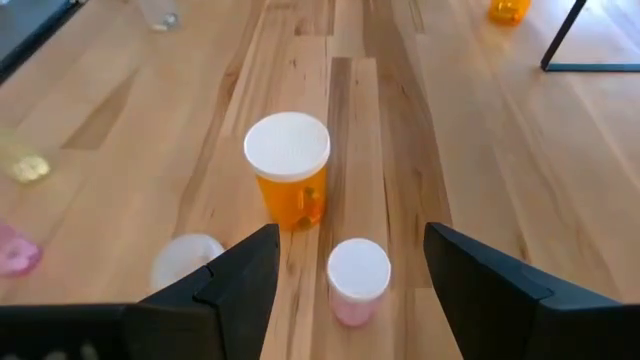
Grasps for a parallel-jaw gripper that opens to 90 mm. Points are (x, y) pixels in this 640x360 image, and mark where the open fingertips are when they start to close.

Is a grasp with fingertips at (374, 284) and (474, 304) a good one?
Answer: No

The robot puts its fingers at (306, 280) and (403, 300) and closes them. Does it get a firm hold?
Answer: Yes

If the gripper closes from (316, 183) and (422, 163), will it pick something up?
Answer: No

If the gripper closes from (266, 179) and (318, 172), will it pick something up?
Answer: No

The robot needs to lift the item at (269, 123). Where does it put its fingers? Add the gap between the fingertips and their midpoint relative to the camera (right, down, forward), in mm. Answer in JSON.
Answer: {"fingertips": [[236, 185], [347, 167]], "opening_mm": 67, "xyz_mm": [-21, -3, 196]}

